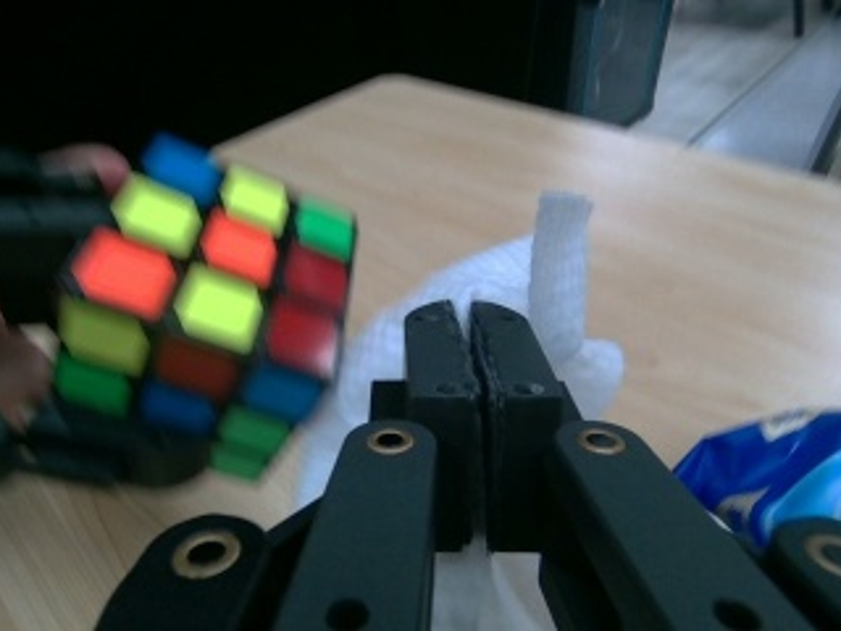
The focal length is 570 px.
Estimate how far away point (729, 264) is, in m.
0.346
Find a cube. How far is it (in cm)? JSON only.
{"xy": [203, 298], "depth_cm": 12.2}
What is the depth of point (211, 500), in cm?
24.5
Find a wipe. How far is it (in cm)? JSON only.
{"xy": [553, 261], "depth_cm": 12.7}
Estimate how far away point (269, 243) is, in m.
0.140
